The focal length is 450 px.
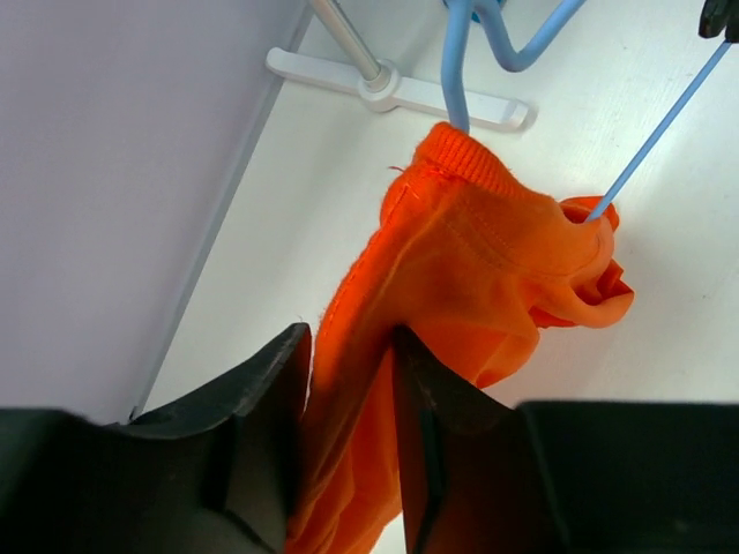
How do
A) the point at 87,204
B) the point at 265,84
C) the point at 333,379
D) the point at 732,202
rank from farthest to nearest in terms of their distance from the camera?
the point at 265,84 → the point at 87,204 → the point at 732,202 → the point at 333,379

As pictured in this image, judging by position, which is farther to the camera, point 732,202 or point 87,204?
point 87,204

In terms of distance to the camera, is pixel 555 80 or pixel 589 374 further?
pixel 555 80

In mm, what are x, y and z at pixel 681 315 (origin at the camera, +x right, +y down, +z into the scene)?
(300, 30, 423)

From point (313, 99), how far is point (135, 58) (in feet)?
0.737

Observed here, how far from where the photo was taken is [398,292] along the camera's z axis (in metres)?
0.129

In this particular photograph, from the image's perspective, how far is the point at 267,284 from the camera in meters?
0.630

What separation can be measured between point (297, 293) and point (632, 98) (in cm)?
44.4

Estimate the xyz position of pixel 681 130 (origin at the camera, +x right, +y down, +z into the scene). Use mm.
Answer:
(310, -150, 437)

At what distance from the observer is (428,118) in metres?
0.550

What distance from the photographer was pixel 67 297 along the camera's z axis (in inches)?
21.92

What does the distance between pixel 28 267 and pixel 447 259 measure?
21.52 inches

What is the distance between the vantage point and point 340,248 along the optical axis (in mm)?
587

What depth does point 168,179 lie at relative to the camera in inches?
23.64

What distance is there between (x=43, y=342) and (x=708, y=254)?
0.744 metres

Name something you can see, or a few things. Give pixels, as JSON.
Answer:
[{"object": "t-shirt", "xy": [486, 267]}, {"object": "ribbed collar", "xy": [473, 157]}, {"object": "hook", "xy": [455, 57]}]

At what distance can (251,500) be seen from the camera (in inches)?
3.25

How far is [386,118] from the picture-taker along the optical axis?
576 mm
